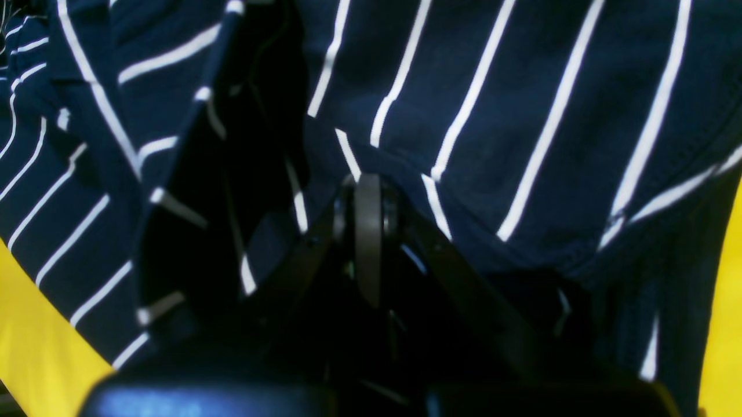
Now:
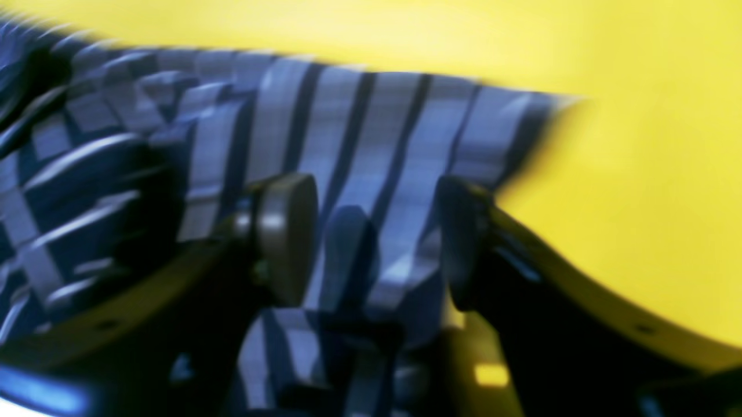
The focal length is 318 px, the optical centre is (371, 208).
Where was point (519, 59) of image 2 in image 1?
out of view
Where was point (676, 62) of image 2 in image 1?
out of view
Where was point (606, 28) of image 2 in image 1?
out of view
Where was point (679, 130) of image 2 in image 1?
out of view
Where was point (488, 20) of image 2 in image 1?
out of view
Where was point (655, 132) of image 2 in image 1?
out of view
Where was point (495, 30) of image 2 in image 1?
out of view
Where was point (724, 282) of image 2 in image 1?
out of view
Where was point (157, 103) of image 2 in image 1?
out of view
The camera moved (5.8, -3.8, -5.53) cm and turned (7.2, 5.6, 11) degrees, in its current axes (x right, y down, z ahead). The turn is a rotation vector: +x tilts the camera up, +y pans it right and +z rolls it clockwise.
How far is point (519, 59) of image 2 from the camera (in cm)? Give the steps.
Same point in image 1: out of view, so can't triangulate
Depth ≈ 17.7 cm
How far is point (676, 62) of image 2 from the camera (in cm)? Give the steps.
Same point in image 1: out of view, so can't triangulate
Depth ≈ 16.8 cm
